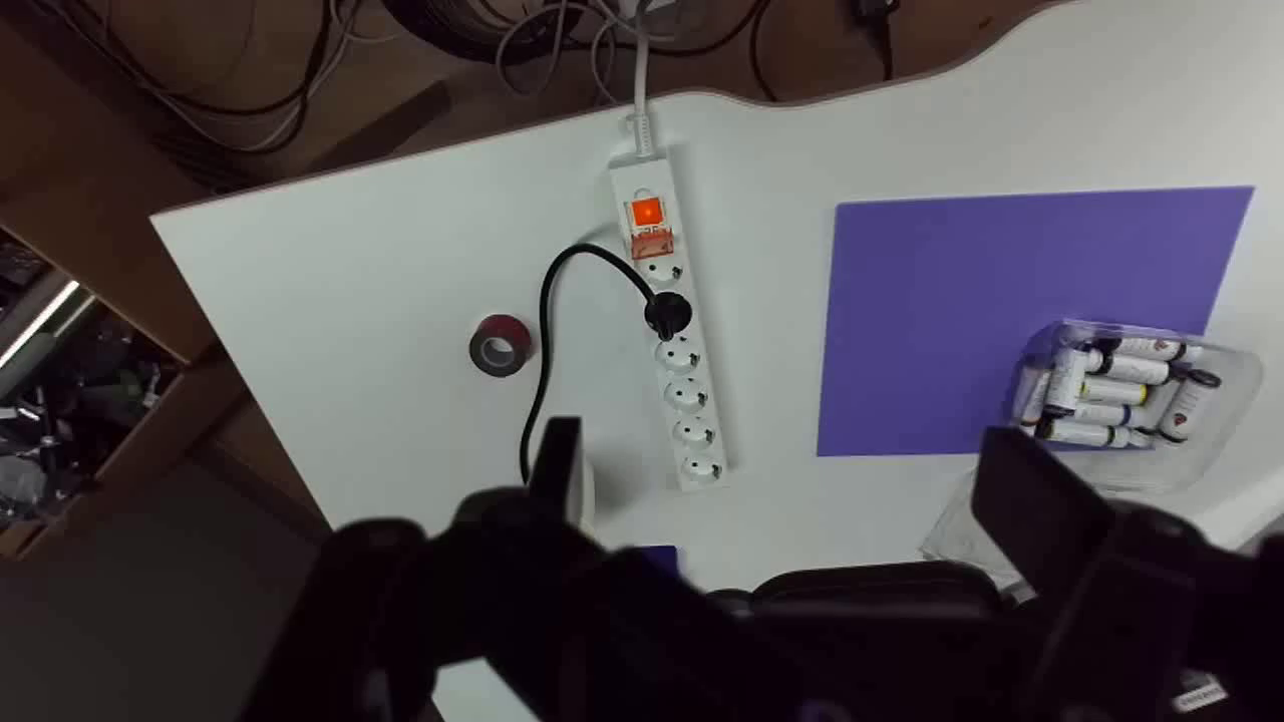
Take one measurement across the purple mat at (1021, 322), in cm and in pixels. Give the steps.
True size: about 33.0 cm
Endpoints: (826, 330), (1210, 315)
Apparent size = sqrt((1210 - 826)^2 + (330 - 315)^2) = 384 px
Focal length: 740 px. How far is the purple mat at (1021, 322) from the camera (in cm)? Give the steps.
Distance = focal length * true size / apparent size = 740 * 33.0 / 384 = 63.6 cm
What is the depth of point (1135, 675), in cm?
7.6
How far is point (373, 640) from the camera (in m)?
0.087
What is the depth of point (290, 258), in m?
0.644
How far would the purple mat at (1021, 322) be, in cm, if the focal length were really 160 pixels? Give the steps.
Distance = focal length * true size / apparent size = 160 * 33.0 / 384 = 13.8 cm
